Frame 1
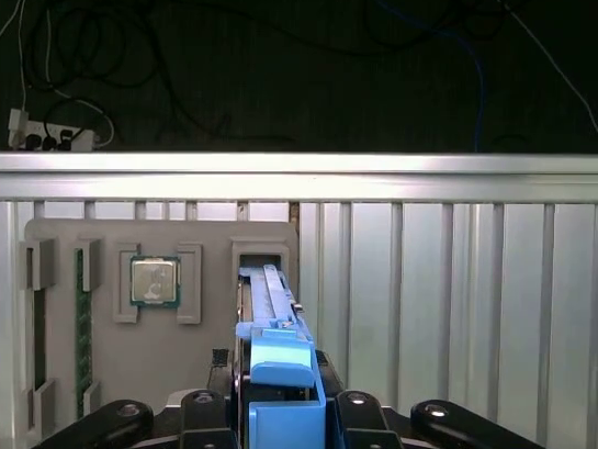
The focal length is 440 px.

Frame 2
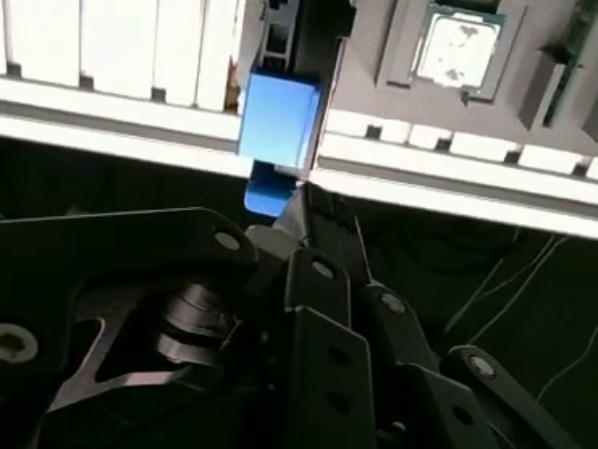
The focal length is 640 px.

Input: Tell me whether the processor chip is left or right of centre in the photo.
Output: right
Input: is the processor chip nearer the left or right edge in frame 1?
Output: left
